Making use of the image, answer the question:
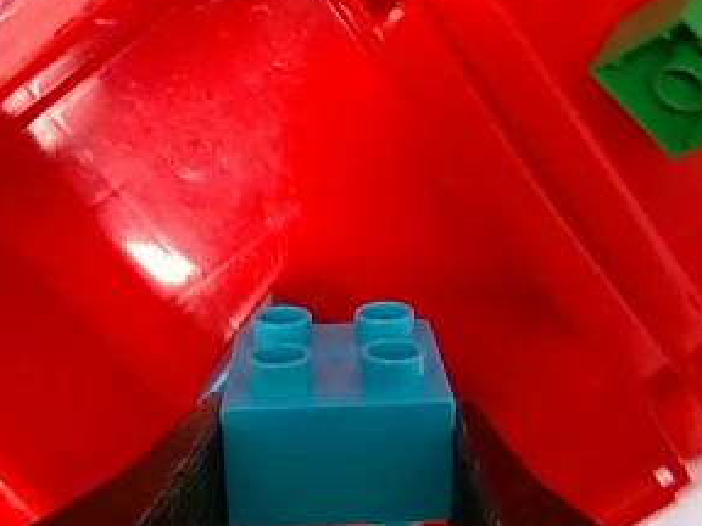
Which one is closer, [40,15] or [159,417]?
[40,15]

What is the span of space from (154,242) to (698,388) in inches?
5.32

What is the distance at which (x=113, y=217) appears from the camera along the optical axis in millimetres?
240

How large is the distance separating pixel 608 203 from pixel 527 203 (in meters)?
0.01

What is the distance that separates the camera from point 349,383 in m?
0.13

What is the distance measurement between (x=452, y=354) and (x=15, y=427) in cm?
10.9

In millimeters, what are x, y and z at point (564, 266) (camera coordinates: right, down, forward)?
(38, 1, 168)

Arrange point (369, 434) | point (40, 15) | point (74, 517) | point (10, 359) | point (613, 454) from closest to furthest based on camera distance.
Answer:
1. point (74, 517)
2. point (369, 434)
3. point (40, 15)
4. point (10, 359)
5. point (613, 454)

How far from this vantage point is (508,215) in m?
0.17

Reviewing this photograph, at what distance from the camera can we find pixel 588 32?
0.23 meters

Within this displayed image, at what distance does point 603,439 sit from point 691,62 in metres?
0.09

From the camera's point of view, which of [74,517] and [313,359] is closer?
[74,517]

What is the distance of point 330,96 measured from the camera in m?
0.23

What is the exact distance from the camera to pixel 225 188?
0.24 meters

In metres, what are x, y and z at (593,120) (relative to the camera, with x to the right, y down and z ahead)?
(0.060, -0.035, 0.236)

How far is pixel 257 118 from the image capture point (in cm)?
23.3

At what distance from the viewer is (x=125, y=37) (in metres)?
0.23
